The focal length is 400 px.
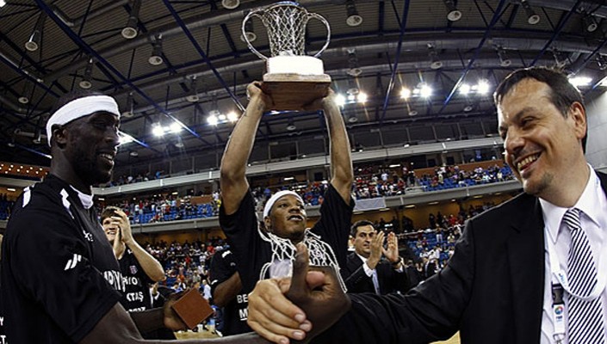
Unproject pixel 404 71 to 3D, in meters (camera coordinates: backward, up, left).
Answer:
(-18.58, 4.71, -4.73)

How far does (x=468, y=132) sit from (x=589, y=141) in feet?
22.5

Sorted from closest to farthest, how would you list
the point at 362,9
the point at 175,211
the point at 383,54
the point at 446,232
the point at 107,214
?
the point at 107,214
the point at 362,9
the point at 383,54
the point at 446,232
the point at 175,211

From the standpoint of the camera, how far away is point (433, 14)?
602 inches

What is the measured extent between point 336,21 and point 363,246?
11662 millimetres

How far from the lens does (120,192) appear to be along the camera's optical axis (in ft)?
91.6

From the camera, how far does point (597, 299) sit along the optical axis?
1.23 metres

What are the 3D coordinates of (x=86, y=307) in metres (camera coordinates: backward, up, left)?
(-1.22, -0.42, 0.67)

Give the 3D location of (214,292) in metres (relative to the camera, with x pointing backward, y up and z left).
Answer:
(-3.16, -0.96, 0.71)

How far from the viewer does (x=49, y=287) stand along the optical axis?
4.12 ft

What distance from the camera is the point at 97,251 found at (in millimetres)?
1771

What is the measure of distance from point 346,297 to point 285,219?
2.00m

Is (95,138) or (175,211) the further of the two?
(175,211)

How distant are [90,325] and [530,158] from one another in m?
1.56

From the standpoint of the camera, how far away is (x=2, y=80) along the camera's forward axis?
1670cm

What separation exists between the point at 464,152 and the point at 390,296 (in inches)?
1089

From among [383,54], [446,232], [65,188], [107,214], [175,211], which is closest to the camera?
[65,188]

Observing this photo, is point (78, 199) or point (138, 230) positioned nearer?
point (78, 199)

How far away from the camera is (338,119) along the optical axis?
256 centimetres

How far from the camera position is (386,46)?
15.5 metres

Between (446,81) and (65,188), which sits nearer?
(65,188)

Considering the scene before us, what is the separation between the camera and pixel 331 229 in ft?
8.56

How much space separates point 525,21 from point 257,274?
18.0m
